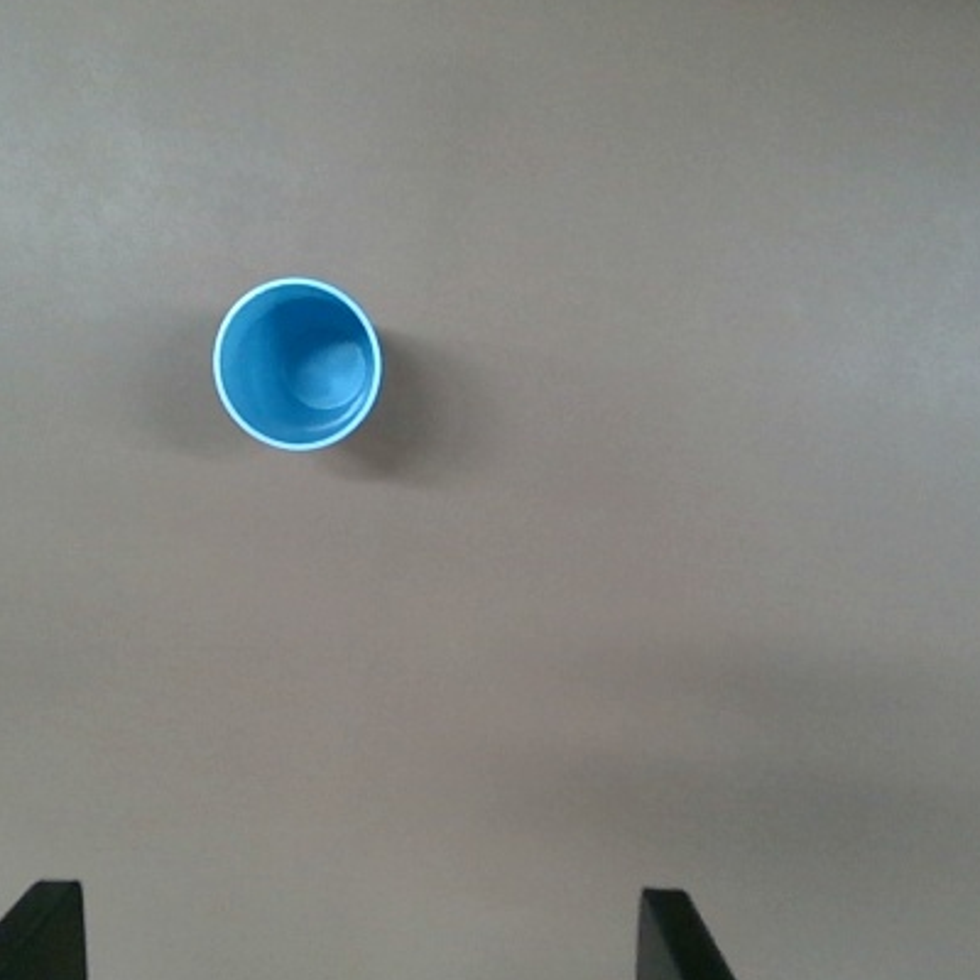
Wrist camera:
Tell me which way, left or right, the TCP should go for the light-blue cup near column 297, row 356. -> Left, judging by the image.
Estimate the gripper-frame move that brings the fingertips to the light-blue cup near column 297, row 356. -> Move the gripper 6.2 centimeters to the left, 13.2 centimeters up and 39.2 centimeters forward.
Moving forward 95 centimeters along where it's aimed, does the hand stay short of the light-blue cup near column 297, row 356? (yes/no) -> No
